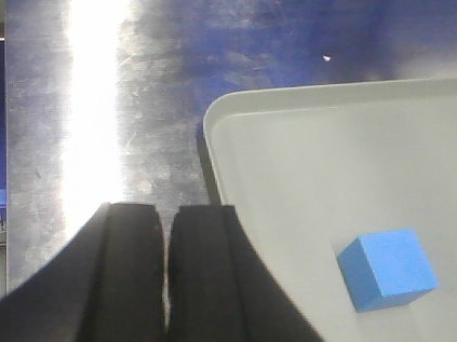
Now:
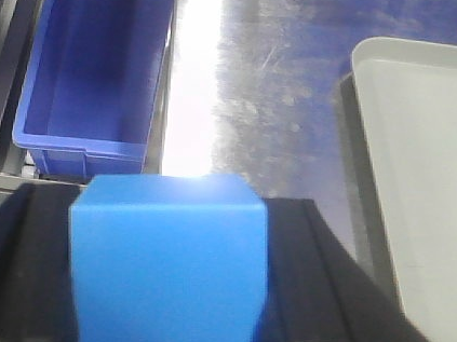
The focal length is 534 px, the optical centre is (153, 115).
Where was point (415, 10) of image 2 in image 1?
[266, 41]
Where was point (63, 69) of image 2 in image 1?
out of view
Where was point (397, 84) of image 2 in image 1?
[256, 140]
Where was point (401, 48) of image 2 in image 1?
[254, 99]
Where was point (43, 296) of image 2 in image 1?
on the gripper
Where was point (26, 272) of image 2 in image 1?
on the gripper
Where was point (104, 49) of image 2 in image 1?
out of view
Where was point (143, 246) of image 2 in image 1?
out of view
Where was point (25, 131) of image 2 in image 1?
out of view
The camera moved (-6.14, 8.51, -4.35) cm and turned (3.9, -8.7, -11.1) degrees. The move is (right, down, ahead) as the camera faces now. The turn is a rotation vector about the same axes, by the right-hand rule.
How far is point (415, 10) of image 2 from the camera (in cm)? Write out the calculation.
In image 1: (266, 41)
Lens distortion: small
Corrected for the turn = (266, 41) rotated by (-3.9, 8.7, 11.1) degrees = (362, 107)
Parallax in y = 107 - 10 = 97 px
Pixels from centre = 107 - 115 = -8 px
Depth = (focal length · move down - pixels from centre · move ahead) / parallax = (534 · 8.51 - (-8) · (-4.35)) / 97 = (4544.34 - 34.8) / 97 = 4509.54 / 97 = 46.5 cm
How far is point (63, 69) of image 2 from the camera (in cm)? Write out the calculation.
In image 1: out of view, so can't triangulate
Estimated depth ≈ 106.5 cm
